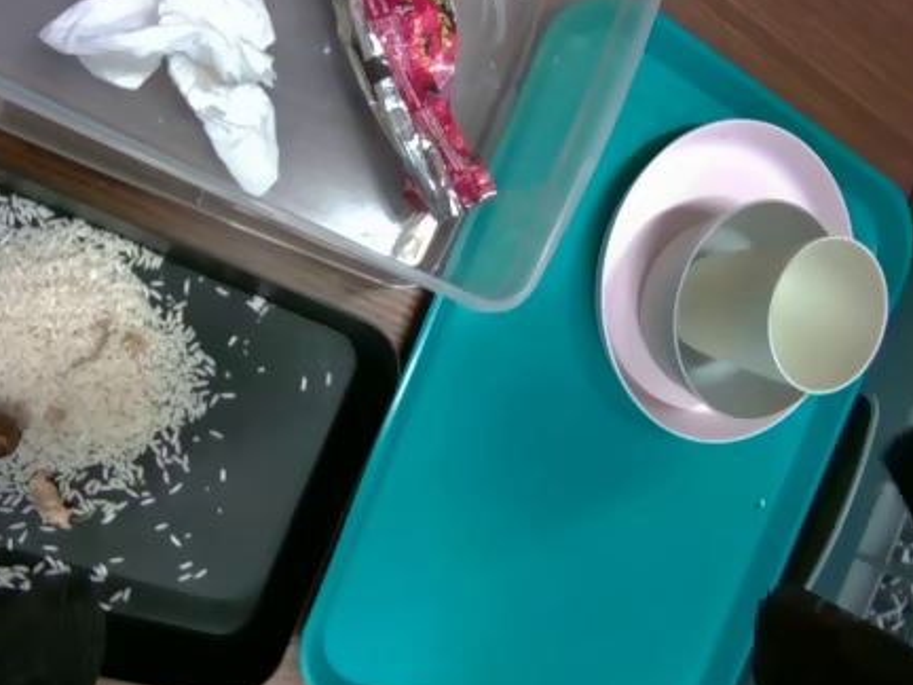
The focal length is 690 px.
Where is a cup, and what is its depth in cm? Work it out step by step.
Location: (783, 301)
Endpoints: (695, 260), (883, 331)
Span in pixels = sqrt((883 - 695)**2 + (331 - 260)**2) = 201 px
Physical span ~ 9.9 cm
Depth = focal length * physical span / span in pixels = 690 * 9.9 / 201 = 34.0 cm
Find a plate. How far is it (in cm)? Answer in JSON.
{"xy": [736, 163], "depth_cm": 39.8}
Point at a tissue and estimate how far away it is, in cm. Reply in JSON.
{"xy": [201, 28], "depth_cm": 25.4}
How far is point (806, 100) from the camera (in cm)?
42.5
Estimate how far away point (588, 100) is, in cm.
27.0
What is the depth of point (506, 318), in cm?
37.2
